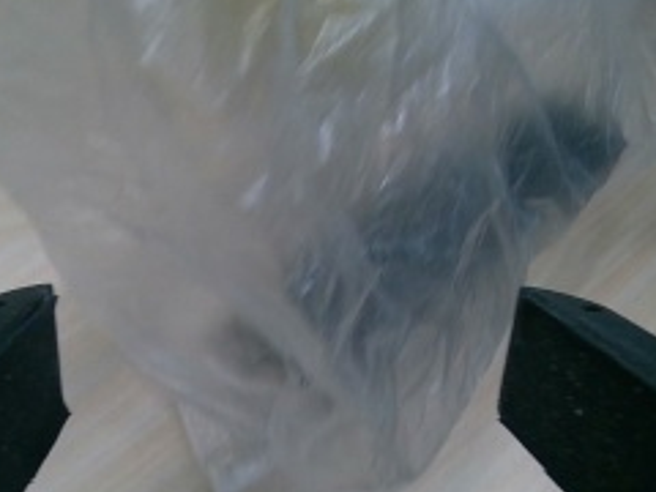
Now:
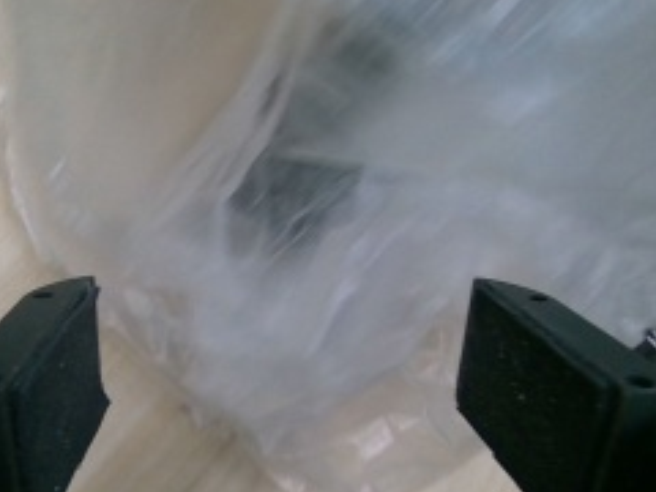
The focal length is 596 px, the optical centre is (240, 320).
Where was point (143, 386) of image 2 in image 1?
[186, 475]
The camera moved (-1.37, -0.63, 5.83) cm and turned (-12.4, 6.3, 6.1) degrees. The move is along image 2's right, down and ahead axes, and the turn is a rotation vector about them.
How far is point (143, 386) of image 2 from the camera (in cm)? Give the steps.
In image 1: (186, 475)
Lens distortion: small
With the camera's turn undone = (186, 475) rotated by (12.4, -6.3, -6.1) degrees = (132, 352)
Parallax in y = 352 − 386 = -34 px
Pixels from centre = 352 − 320 = 32 px
Depth = (focal length × move down − pixels from centre × move ahead) ÷ parallax = (596 × (-0.63) − 32 × 5.83) ÷ (-34) = (-375.48 − 186.56) ÷ (-34) = -562.04 ÷ (-34) = 16.5 cm
